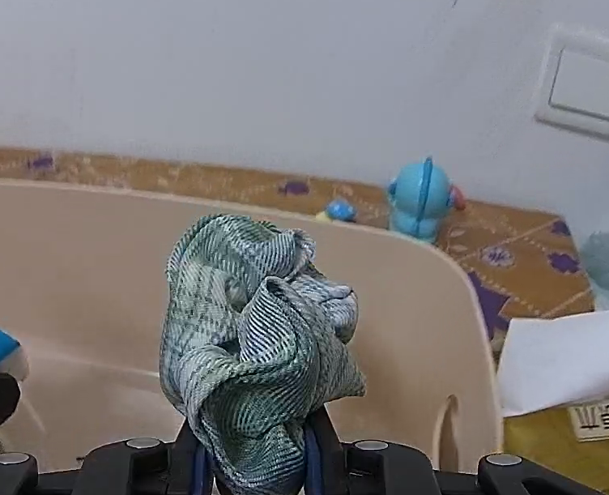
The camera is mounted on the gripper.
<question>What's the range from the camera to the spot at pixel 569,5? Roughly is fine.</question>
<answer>0.44 m</answer>
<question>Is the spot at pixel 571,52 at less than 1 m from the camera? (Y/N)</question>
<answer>Y</answer>
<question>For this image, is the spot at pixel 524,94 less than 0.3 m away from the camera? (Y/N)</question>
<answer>N</answer>
